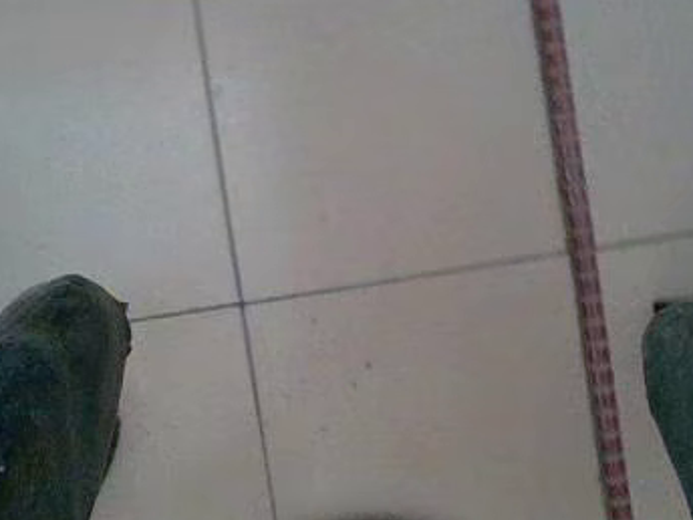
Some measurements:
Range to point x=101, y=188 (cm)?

65.7

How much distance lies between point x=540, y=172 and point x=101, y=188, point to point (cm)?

40.3

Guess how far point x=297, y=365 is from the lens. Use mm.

700

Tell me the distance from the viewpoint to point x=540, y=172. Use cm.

77.1

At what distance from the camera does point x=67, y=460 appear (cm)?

7.5

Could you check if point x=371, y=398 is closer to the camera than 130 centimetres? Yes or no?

yes

